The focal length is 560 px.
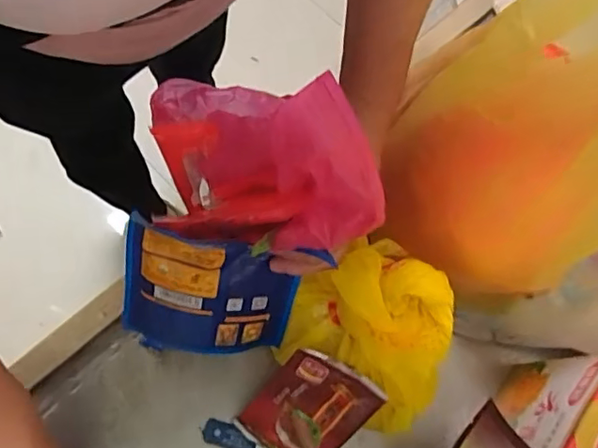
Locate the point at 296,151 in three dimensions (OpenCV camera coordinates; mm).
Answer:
(-2, -37, 285)

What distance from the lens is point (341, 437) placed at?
0.448 m

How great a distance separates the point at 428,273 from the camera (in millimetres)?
402

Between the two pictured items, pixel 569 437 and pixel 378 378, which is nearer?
pixel 569 437

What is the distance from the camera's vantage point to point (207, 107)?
0.428 metres

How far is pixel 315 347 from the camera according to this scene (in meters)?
0.432

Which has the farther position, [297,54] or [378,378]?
[297,54]

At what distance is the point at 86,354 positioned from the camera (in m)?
0.482

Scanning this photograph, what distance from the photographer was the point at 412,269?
404 millimetres

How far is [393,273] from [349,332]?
5.5 cm

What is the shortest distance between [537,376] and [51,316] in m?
0.719

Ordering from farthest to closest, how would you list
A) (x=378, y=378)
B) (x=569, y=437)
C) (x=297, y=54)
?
(x=297, y=54) → (x=378, y=378) → (x=569, y=437)

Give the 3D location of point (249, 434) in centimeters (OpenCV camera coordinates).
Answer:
(-4.2, 17.6, 47.4)

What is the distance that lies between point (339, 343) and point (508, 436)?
4.90 inches

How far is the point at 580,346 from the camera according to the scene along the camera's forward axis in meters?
0.455

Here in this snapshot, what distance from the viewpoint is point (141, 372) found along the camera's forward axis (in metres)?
0.482

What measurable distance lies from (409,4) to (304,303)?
229 mm

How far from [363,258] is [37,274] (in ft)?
2.224

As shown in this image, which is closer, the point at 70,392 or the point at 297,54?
the point at 70,392

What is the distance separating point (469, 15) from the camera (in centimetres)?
65.3

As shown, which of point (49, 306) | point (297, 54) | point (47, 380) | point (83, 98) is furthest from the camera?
point (297, 54)

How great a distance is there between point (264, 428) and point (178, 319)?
0.117m

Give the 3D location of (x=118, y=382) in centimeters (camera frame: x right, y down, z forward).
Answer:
(-15.8, 13.8, 48.0)
